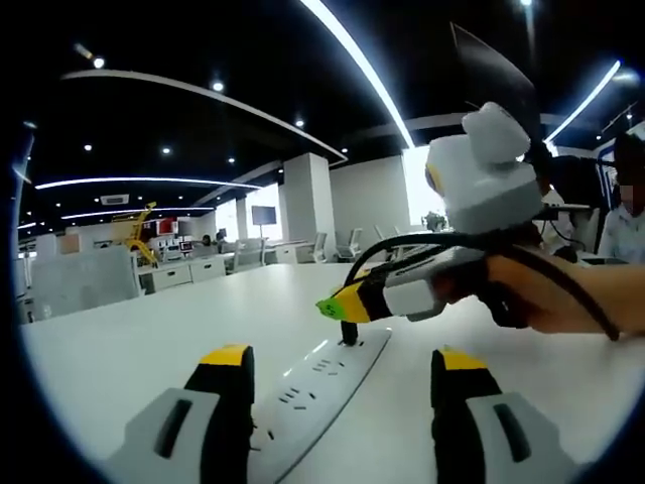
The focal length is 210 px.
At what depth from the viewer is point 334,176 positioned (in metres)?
5.351

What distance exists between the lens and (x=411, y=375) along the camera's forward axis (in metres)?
0.136

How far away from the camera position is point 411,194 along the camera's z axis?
430.3cm

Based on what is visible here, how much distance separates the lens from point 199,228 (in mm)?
5816

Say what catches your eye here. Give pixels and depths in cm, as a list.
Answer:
- USB plug [349,332]: 18.7 cm

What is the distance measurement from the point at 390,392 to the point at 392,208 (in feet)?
15.623

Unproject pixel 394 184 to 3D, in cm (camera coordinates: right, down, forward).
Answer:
(125.5, -144.1, 454.6)

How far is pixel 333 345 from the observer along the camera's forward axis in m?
0.198

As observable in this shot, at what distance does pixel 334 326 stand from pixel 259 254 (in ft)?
7.905

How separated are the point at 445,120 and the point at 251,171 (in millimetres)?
4680

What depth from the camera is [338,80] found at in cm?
219.0

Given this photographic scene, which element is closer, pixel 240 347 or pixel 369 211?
pixel 240 347

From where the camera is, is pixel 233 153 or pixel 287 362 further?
pixel 233 153

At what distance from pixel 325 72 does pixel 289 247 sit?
8.101 feet

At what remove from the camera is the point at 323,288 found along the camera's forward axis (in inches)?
17.27

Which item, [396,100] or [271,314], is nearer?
[271,314]

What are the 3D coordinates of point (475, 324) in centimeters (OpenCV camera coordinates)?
(15.2, 8.5, 19.0)

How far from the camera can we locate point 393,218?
4.648 m
